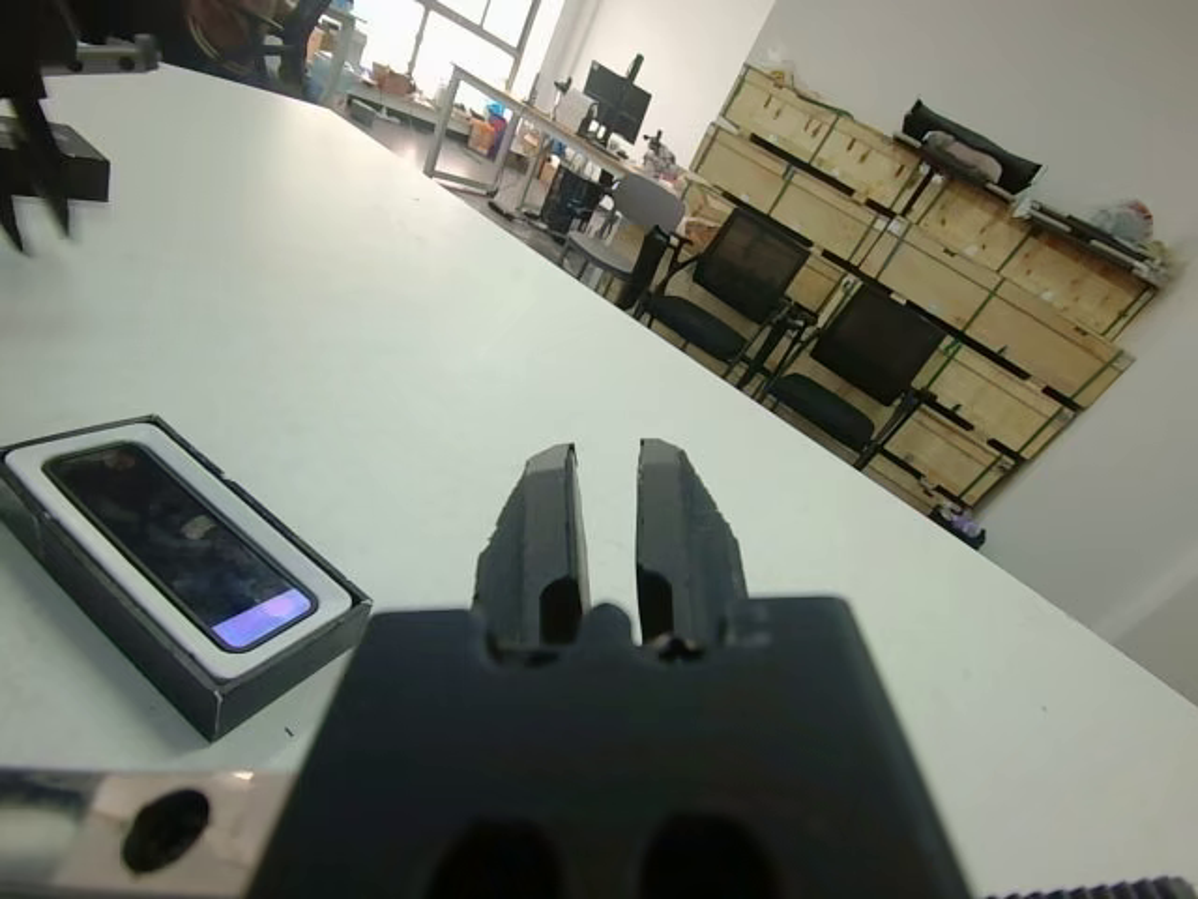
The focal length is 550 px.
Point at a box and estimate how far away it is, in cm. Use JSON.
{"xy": [281, 678], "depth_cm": 15.6}
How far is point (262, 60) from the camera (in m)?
2.102
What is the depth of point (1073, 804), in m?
0.306
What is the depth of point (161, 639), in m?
0.140
